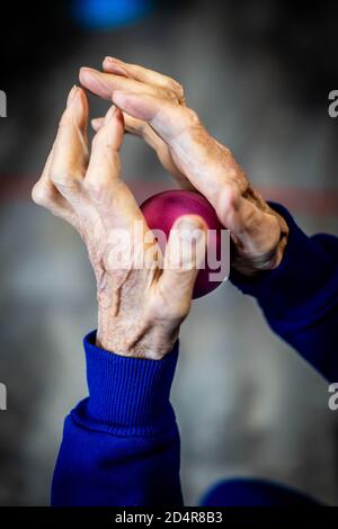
How far off is the blue ribbed cuff @ [127, 391] from whoever took this picture?
Roughly 671mm from the viewpoint.
Tell me how far into the scene the point at [73, 126] sits, measured from the camera.
690mm or so.
How far away does the point at [136, 263] sit from the point where this was shot?
I'd estimate 665mm.
Which is the closer of the two, the point at [142, 435] or the point at [330, 364]?
Going with the point at [142, 435].
how far is it the blue ribbed cuff @ [127, 391] to the point at [330, 364]
The distance is about 249mm.
How much distance lies between the point at [136, 263] and the point at [73, 126], point to point?
About 107mm, straight-line.
